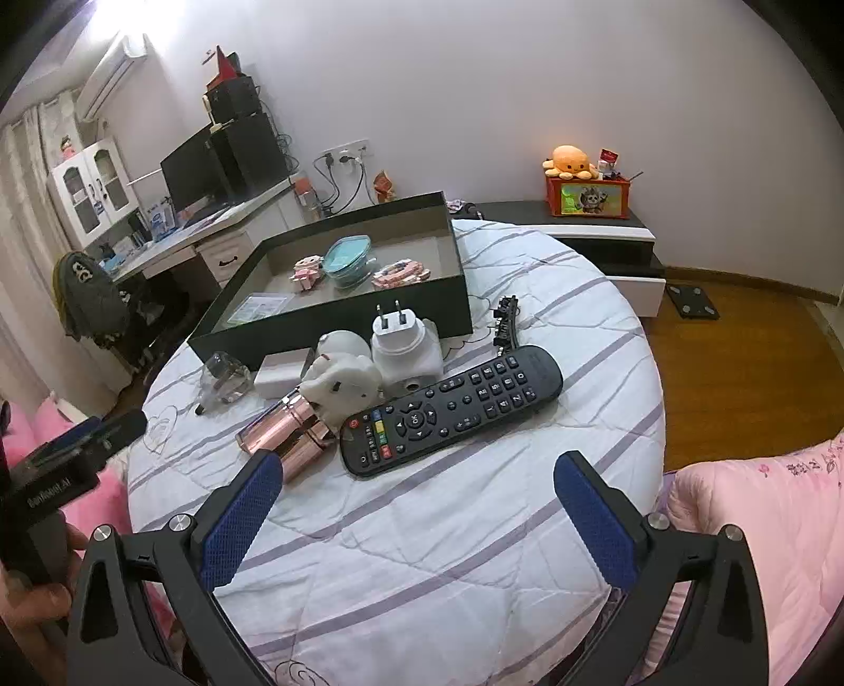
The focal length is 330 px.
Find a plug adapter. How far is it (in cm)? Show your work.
Pixel: (403, 348)
Edges: (394, 311), (417, 388)
Size in pixels = √((417 - 394)² + (388 - 311)²) = 80 px
Actual size ≈ 5.5 cm
Depth = focal length × actual size / size in pixels = 330 × 5.5 / 80 = 22.7 cm
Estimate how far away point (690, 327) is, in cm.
104.3
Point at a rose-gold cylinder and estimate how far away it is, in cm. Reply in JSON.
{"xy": [293, 427], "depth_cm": 19.6}
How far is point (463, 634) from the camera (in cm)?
11.6
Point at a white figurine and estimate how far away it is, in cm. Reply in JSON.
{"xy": [343, 377], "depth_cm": 20.5}
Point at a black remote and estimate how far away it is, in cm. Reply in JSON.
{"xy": [451, 409], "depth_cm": 20.2}
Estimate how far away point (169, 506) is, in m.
0.198
